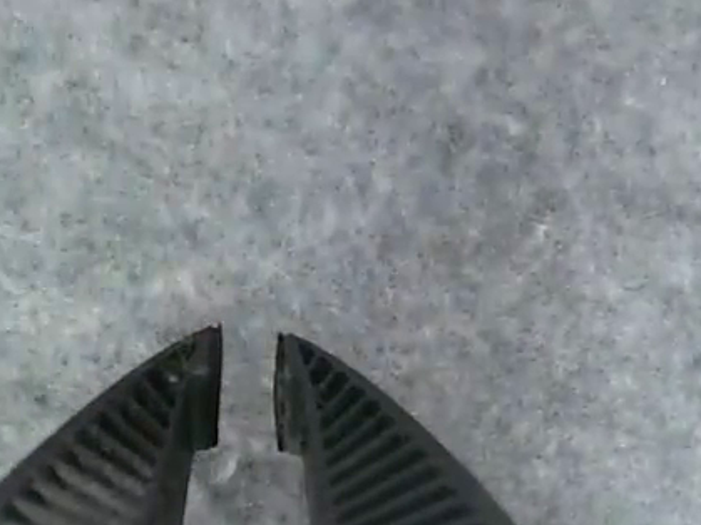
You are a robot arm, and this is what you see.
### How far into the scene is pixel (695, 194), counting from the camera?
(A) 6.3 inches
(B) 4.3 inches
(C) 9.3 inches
A

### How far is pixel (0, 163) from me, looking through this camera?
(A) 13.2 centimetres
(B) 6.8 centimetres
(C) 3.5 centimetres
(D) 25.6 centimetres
A

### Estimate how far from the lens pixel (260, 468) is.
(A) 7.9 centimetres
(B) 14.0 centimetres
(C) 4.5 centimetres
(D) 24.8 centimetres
B

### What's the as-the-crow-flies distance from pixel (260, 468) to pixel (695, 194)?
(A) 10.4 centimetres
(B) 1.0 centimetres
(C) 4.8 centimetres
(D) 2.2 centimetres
A

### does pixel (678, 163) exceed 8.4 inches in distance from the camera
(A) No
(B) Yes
A

